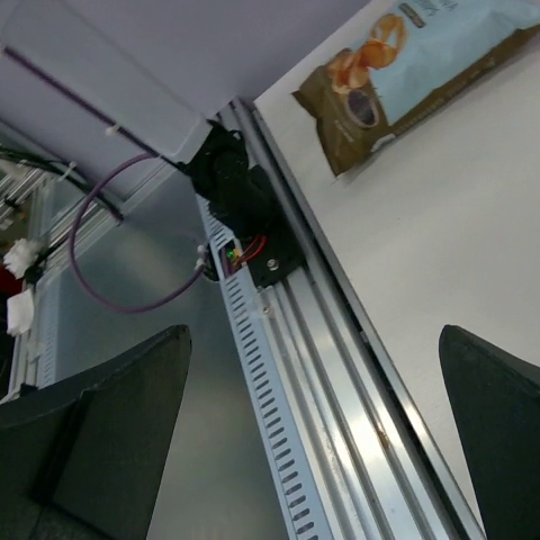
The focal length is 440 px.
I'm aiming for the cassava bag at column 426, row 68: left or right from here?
Right.
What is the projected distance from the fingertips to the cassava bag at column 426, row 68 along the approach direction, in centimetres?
Approximately 37.3 cm.
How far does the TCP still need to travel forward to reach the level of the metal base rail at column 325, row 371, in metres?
Approximately 0.124 m.
